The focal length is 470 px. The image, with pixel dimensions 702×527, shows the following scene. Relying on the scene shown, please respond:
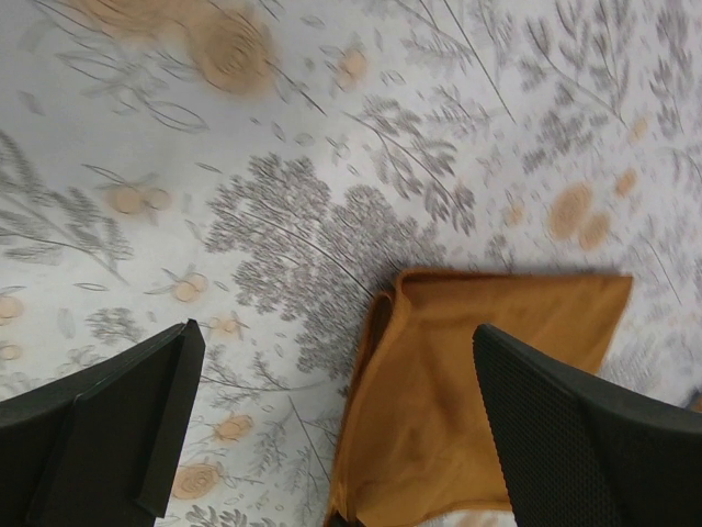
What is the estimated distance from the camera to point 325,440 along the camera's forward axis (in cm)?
29.7

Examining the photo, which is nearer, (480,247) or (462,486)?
(480,247)

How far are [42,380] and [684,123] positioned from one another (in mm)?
417

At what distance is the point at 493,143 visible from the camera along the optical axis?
254 mm

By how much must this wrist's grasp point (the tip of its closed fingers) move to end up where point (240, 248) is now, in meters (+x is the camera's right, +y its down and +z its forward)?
(-0.044, -0.027, 0.060)

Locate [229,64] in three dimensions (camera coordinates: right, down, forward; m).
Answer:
(-0.045, -0.073, 0.173)

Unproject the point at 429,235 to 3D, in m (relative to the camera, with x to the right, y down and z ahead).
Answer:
(0.043, -0.015, 0.261)

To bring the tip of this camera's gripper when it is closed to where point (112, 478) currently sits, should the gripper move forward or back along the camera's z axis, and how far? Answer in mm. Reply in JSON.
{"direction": "back", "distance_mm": 58}

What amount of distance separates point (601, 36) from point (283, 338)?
236 mm

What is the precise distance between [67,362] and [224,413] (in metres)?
0.08

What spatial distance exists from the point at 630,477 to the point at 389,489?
31.7 cm

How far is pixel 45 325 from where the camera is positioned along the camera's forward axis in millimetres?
181

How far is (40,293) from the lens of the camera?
175 millimetres

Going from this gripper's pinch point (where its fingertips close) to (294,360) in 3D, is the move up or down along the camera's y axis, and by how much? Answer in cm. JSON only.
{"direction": "down", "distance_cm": 3.2}

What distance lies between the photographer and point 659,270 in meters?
0.42

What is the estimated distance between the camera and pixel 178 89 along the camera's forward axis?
168mm

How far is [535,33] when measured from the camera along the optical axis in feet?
0.77

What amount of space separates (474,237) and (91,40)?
21.1 cm

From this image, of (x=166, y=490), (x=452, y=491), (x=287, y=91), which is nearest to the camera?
(x=166, y=490)

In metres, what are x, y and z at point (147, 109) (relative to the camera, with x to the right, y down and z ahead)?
(-0.072, -0.055, 0.166)

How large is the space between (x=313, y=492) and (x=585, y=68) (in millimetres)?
310

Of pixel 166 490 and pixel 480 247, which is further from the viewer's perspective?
pixel 480 247

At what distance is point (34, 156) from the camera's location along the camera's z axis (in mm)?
155

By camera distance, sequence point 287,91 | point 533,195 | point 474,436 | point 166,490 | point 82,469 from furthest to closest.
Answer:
1. point 474,436
2. point 533,195
3. point 287,91
4. point 166,490
5. point 82,469

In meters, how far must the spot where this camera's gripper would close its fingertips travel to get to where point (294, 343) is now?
0.10

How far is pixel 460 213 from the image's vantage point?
0.27 meters

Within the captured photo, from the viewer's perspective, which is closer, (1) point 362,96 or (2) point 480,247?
(1) point 362,96
